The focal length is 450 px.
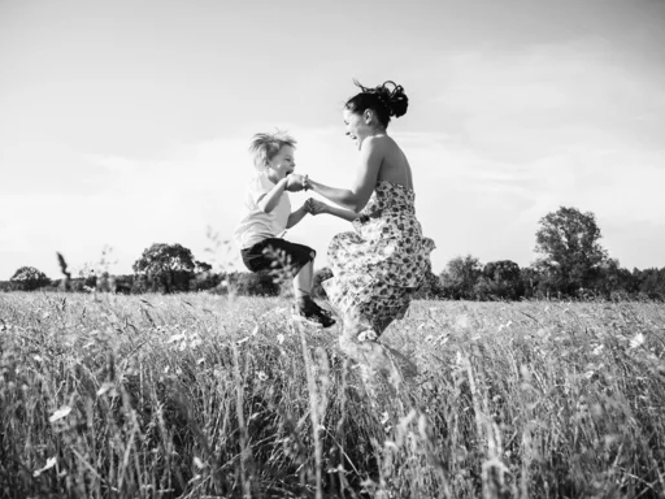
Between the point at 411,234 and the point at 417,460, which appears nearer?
the point at 417,460

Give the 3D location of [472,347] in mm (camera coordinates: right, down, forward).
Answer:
(1180, 826, 3823)

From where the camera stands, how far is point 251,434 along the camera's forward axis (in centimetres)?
298

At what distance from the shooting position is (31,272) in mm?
3657

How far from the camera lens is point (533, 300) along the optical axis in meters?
15.7

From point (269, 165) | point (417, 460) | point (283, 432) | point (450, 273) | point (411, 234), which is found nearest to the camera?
point (417, 460)

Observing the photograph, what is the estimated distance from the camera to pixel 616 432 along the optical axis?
7.58ft

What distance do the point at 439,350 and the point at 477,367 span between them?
1.05 ft

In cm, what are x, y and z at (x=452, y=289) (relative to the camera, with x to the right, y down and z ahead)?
(1470, 482, 5529)

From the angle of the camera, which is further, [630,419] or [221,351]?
[221,351]

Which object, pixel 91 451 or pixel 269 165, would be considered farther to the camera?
pixel 269 165

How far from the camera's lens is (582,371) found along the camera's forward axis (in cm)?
344

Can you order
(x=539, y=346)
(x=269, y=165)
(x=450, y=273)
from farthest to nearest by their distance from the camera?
1. (x=450, y=273)
2. (x=269, y=165)
3. (x=539, y=346)

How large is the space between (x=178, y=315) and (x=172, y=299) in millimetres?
5125

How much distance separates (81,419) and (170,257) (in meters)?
2.54

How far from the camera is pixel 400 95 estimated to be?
12.1 feet

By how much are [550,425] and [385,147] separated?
2130mm

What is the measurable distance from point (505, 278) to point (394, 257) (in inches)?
2876

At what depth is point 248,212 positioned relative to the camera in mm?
4802

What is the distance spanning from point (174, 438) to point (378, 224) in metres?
2.02

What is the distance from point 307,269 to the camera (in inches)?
186

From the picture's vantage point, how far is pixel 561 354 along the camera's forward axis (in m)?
3.18

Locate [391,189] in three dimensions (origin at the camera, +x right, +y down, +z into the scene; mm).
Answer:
(450, -459, 3433)
